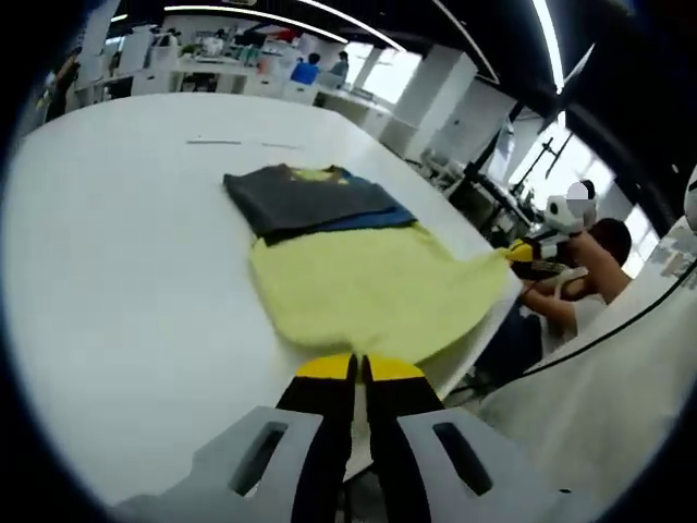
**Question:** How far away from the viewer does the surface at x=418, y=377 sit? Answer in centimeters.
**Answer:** 8.4 cm

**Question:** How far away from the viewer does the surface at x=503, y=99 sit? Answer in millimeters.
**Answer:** 3008 mm

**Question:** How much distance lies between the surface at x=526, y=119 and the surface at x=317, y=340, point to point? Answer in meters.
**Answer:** 4.841 m

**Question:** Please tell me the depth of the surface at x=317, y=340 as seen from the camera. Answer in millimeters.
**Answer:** 208 mm

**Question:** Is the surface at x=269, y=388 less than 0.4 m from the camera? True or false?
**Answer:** true

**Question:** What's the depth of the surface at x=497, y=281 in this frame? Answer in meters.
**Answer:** 0.313 m

